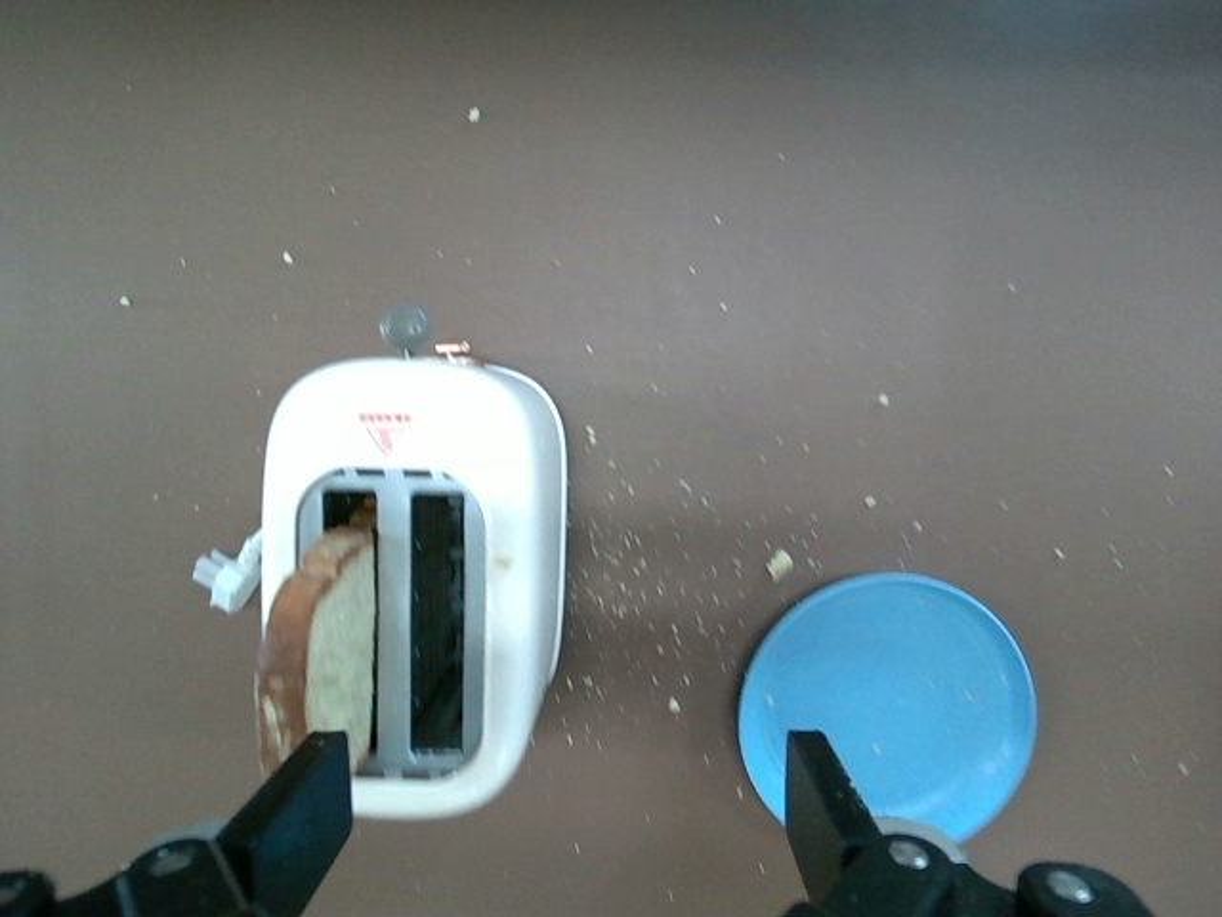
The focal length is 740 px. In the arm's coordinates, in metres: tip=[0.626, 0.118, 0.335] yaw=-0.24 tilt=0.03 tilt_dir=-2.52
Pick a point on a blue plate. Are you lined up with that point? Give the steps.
Blue plate: at (892, 663)
Where the gripper would land: (611, 504)
Offset right in the image ≈ 0.190 m
Offset up in the image ≈ -0.112 m
Image right, in the arm's axes = (cos(yaw), sin(yaw)) = (cos(-0.24), sin(-0.24)) = (0.971, -0.238)
Image up, in the arm's axes = (-sin(yaw), cos(yaw)) = (0.238, 0.971)
Move = offset right × image right + offset up × image up = 0.190 × (0.971, -0.238) + (-0.112) × (0.238, 0.971) = (0.158, -0.154) m
Goal = tip + move = (0.626, 0.118) + (0.158, -0.154) = (0.784, -0.036) m
Distance to move = √(0.158² + (-0.154)²) = 0.221 m
Lined up (within 0.02 m)? 0.221 ≥ 0.02, so no
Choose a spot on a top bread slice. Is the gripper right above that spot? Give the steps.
Top bread slice: at (316, 654)
Where the gripper would land: (611, 504)
Offset right in the image ≈ -0.108 m
Offset up in the image ≈ -0.020 m
Image right, in the arm's axes = (cos(yaw), sin(yaw)) = (cos(-0.24), sin(-0.24)) = (0.971, -0.238)
Image up, in the arm's axes = (-sin(yaw), cos(yaw)) = (0.238, 0.971)
Move = offset right × image right + offset up × image up = -0.108 × (0.971, -0.238) + (-0.020) × (0.238, 0.971) = (-0.110, 0.006) m
Goal = tip + move = (0.626, 0.118) + (-0.110, 0.006) = (0.516, 0.124) m
Distance to move = √((-0.110)² + 0.006²) = 0.110 m
Lined up (within 0.02 m)? 0.110 ≥ 0.02, so no
